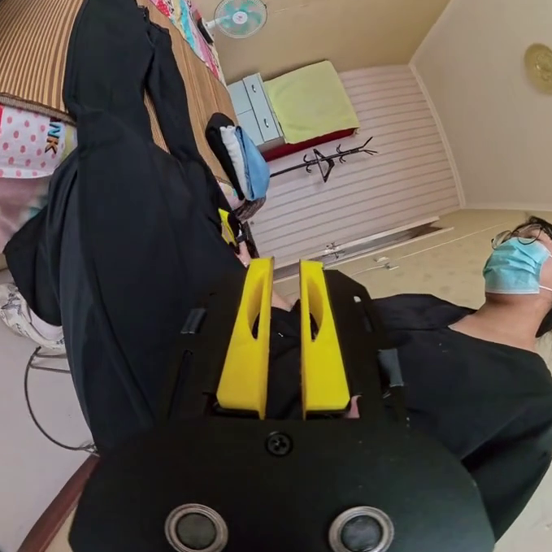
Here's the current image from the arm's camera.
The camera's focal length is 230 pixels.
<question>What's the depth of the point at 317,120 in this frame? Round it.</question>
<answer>approximately 213 cm</answer>
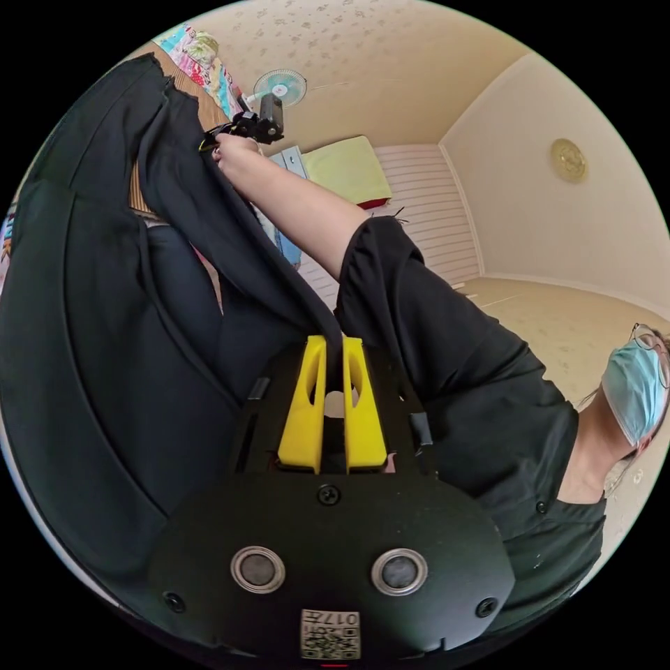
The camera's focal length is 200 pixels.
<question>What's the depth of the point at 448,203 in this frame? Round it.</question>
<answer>approximately 213 cm</answer>
